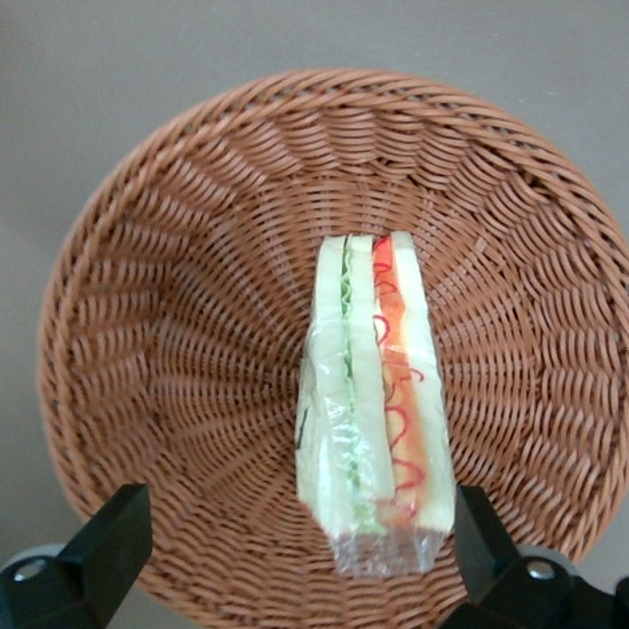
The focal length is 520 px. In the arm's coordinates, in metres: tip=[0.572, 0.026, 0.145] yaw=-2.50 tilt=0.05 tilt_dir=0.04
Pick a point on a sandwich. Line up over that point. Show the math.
Sandwich: at (373, 401)
Going straight down, the gripper lands at: (315, 455)
Gap right in the image ≈ 0.022 m
Gap up in the image ≈ 0.017 m
Image right, in the arm's axes = (cos(yaw), sin(yaw)) = (cos(-2.50), sin(-2.50)) = (-0.801, -0.598)
Image up, in the arm's axes = (-sin(yaw), cos(yaw)) = (0.598, -0.801)
Move = gap right × image right + gap up × image up = 0.022 × (-0.801, -0.598) + 0.017 × (0.598, -0.801) = (-0.007, -0.027) m
Target = tip + move = (0.572, 0.026) + (-0.007, -0.027) = (0.565, -0.001) m
Length of the move = √((-0.007)² + (-0.027)²) = 0.028 m
Lined up to begin with (within 0.02 m)? 0.028 ≥ 0.02, so no
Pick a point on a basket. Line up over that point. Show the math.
Basket: at (182, 306)
Going straight down, the gripper lands at: (315, 455)
Gap right in the image ≈ -0.082 m
Gap up in the image ≈ 0.047 m
Image right, in the arm's axes = (cos(yaw), sin(yaw)) = (cos(-2.50), sin(-2.50)) = (-0.801, -0.598)
Image up, in the arm's axes = (-sin(yaw), cos(yaw)) = (0.598, -0.801)
Move = gap right × image right + gap up × image up = -0.082 × (-0.801, -0.598) + 0.047 × (0.598, -0.801) = (0.094, 0.011) m
Target = tip + move = (0.572, 0.026) + (0.094, 0.011) = (0.666, 0.037) m
Length of the move = √(0.094² + 0.011²) = 0.095 m
Lined up to begin with (within 0.02 m)? 0.095 ≥ 0.02, so no
